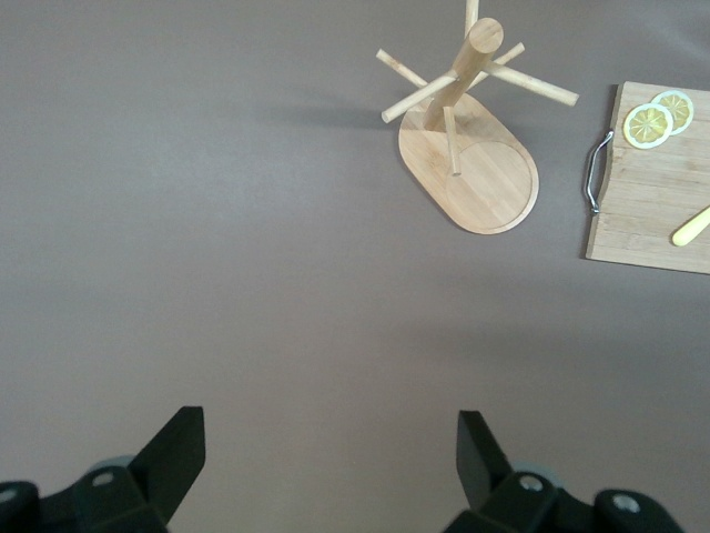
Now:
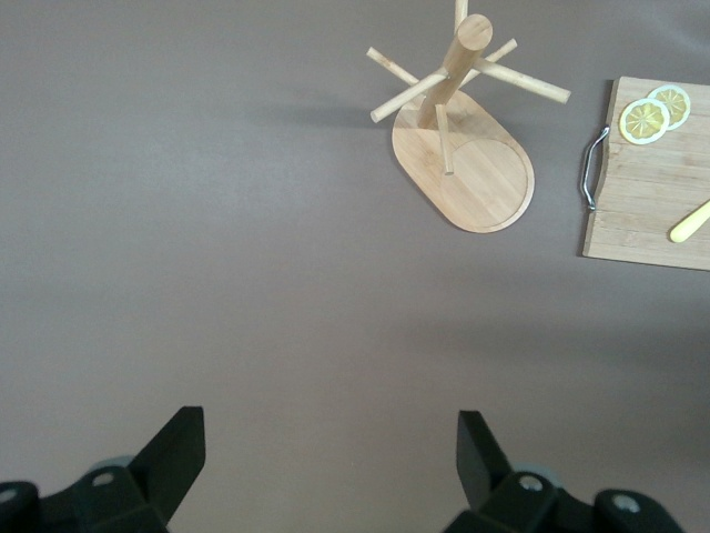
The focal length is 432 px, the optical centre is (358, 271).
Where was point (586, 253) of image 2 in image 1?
[589, 256]
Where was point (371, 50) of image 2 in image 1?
[380, 52]
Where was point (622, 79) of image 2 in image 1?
[627, 84]
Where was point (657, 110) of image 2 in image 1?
[660, 115]
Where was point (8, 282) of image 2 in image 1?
[15, 278]
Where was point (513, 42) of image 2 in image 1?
[520, 46]
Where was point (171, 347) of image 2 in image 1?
[176, 343]
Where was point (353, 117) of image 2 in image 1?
[360, 118]
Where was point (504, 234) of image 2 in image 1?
[508, 236]
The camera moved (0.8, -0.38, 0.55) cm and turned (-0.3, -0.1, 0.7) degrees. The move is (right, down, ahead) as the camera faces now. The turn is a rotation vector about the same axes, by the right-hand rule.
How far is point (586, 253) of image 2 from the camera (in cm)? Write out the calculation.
Match in image 1: (589, 256)
Lens distortion: small
With the camera's turn undone = (589, 256) rotated by (0.3, 0.1, -0.7) degrees = (590, 251)
Shift in x = 590 - 586 = 4 px, too small to triangulate
Depth: about 59.7 cm
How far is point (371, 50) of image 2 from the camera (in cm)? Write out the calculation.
Match in image 1: (380, 52)
Lens distortion: small
With the camera's turn undone = (380, 52) rotated by (0.3, 0.1, -0.7) degrees = (378, 49)
Shift in x = 378 - 371 = 7 px, too small to triangulate
Depth: about 44.6 cm
